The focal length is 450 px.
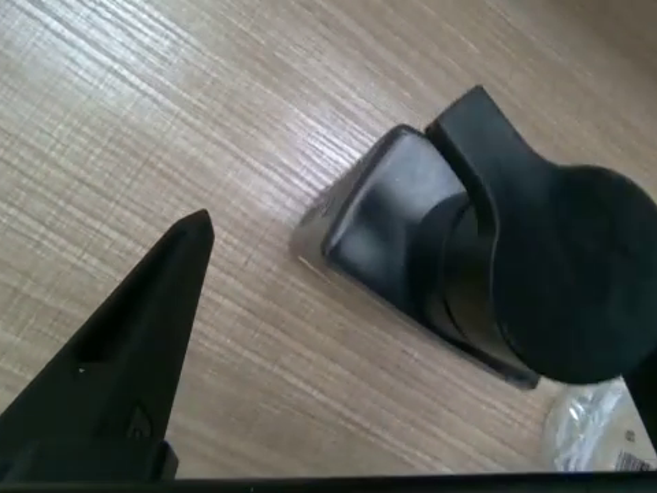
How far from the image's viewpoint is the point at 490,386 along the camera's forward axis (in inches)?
8.09

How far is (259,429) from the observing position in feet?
0.632

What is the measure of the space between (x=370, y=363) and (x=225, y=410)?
2.55 inches

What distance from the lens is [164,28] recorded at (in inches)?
7.19

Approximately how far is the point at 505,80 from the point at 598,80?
0.048 metres

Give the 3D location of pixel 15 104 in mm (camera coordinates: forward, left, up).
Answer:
(176, 120, 55)

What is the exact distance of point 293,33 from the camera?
0.618ft

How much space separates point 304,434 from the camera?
195mm

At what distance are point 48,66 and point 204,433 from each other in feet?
0.523

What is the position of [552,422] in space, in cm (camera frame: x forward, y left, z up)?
(20.6, -10.6, -8.4)

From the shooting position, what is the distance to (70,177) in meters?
0.180

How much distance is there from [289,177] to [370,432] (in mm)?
118

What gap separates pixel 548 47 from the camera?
0.203 m

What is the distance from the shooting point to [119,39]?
18.1 cm
